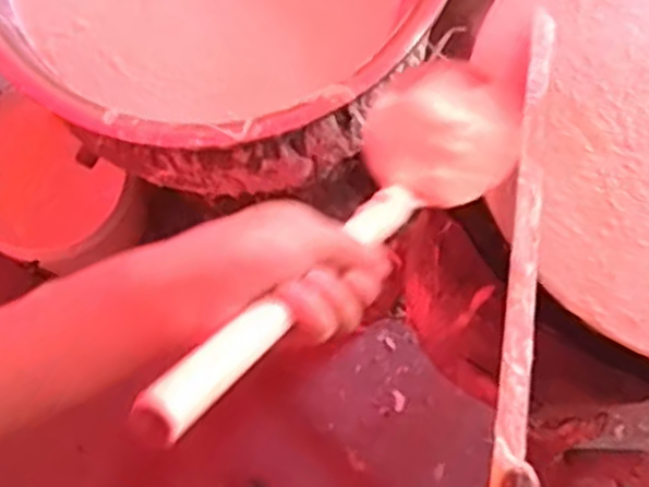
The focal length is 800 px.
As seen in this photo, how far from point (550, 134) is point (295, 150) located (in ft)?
1.154

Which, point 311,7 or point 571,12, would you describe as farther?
point 311,7

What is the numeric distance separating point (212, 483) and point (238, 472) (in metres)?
0.045

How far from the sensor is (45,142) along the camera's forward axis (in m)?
1.238

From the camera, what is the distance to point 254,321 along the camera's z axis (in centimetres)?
34.8

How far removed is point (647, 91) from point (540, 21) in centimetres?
9.3

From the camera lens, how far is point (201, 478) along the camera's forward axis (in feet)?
4.280

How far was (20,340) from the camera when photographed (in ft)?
1.072

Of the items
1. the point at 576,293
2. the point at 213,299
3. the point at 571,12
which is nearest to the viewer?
the point at 213,299

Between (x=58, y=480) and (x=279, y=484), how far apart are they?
0.358 metres

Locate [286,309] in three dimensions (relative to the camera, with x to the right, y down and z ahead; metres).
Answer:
(-0.017, 0.030, 0.363)

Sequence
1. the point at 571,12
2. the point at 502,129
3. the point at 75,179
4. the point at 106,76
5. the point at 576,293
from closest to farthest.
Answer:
1. the point at 502,129
2. the point at 576,293
3. the point at 571,12
4. the point at 106,76
5. the point at 75,179

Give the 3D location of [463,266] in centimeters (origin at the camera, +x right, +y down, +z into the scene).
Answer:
(12.7, 2.2, 73.8)

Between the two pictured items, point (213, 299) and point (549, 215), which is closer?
point (213, 299)

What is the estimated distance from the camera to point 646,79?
0.589m

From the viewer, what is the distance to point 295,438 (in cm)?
132.5

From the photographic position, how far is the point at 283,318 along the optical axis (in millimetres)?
360

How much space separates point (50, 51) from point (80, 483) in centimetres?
75.6

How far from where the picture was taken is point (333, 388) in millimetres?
1338

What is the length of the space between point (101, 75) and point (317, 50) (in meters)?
0.228

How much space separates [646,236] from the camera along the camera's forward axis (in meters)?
0.563

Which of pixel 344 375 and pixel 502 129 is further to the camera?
pixel 344 375

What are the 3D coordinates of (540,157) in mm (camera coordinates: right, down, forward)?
(154, -61, 572)
